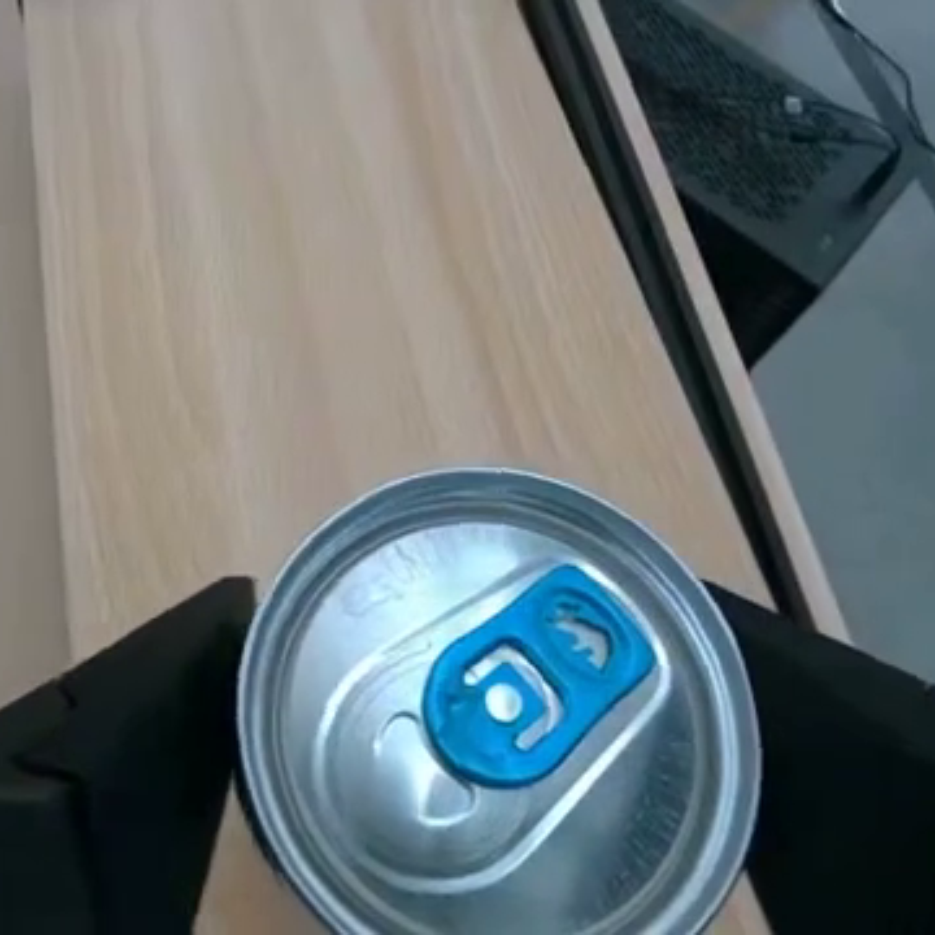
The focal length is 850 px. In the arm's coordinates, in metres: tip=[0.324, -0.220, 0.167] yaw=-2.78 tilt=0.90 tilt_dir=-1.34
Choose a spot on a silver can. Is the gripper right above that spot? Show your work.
Silver can: pixel (499, 725)
Where the gripper would land: (472, 613)
Gap right in the picture: about -0.003 m
Gap up in the picture: about -0.018 m
Picture right, in the arm's axes = (cos(yaw), sin(yaw)) = (cos(-2.78), sin(-2.78)) = (-0.935, -0.354)
Picture up, in the arm's axes = (-sin(yaw), cos(yaw)) = (0.354, -0.935)
Move = gap right * picture right + gap up * picture up = -0.003 * (-0.935, -0.354) + (-0.018) * (0.354, -0.935) = (-0.004, 0.018) m
Target = tip + move = (0.324, -0.220) + (-0.004, 0.018) = (0.320, -0.202) m
Length of the move = sqrt((-0.004)^2 + 0.018^2) = 0.018 m
Lined up (within 0.02 m)? 0.018 < 0.02, so yes
